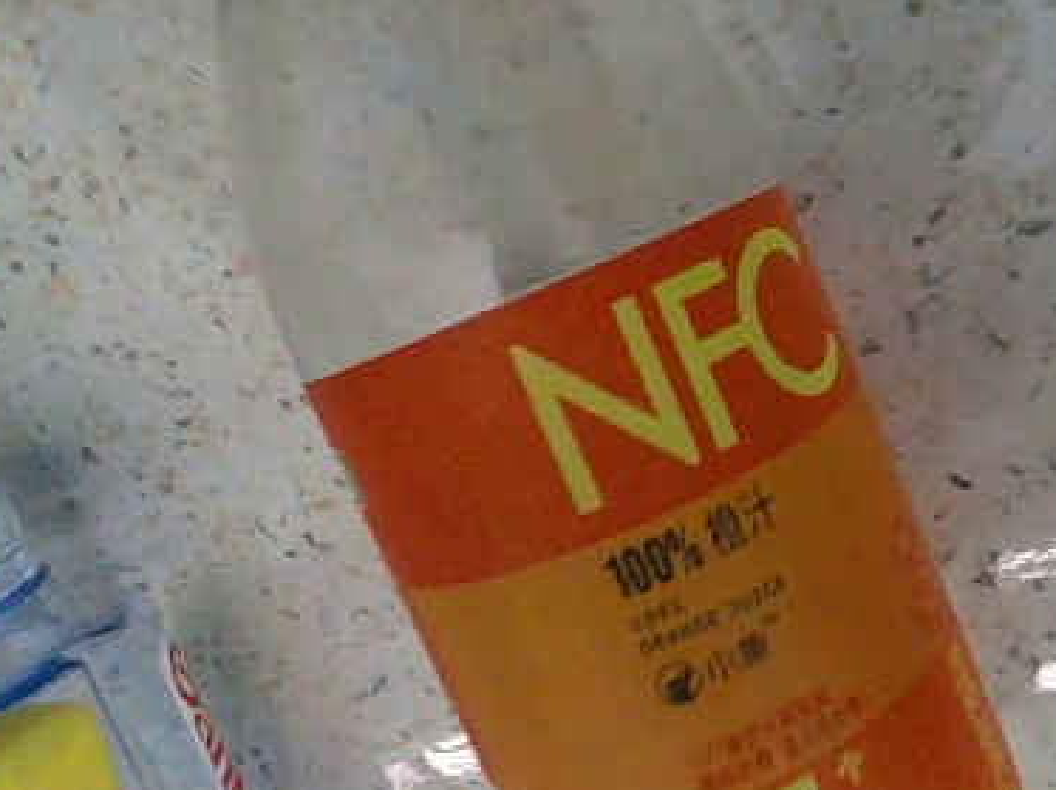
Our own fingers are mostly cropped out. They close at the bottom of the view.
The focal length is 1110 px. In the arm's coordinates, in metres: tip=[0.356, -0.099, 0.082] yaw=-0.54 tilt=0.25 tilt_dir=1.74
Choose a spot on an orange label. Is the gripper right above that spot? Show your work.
Orange label: pixel (644, 519)
Spot straight below the gripper: (679, 685)
Offset right in the picture ≈ -0.004 m
Offset up in the picture ≈ 0.015 m
Picture right, in the arm's axes = (cos(yaw), sin(yaw)) = (cos(-0.54), sin(-0.54)) = (0.858, -0.514)
Picture up, in the arm's axes = (-sin(yaw), cos(yaw)) = (0.514, 0.858)
Move = offset right × picture right + offset up × picture up = -0.004 × (0.858, -0.514) + 0.015 × (0.514, 0.858) = (0.004, 0.015) m
Goal = tip + move = (0.356, -0.099) + (0.004, 0.015) = (0.360, -0.084) m
Length of the move = √(0.004² + 0.015²) = 0.016 m
Lined up (within 0.02 m)? 0.016 < 0.02, so yes
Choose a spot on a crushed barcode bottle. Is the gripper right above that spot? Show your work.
Crushed barcode bottle: pixel (578, 375)
Spot straight below the gripper: (679, 685)
Offset right in the picture ≈ -0.011 m
Offset up in the picture ≈ 0.027 m
Picture right, in the arm's axes = (cos(yaw), sin(yaw)) = (cos(-0.54), sin(-0.54)) = (0.858, -0.514)
Picture up, in the arm's axes = (-sin(yaw), cos(yaw)) = (0.514, 0.858)
Move = offset right × picture right + offset up × picture up = -0.011 × (0.858, -0.514) + 0.027 × (0.514, 0.858) = (0.004, 0.029) m
Goal = tip + move = (0.356, -0.099) + (0.004, 0.029) = (0.360, -0.070) m
Length of the move = √(0.004² + 0.029²) = 0.029 m
Lined up (within 0.02 m)? 0.029 ≥ 0.02, so no
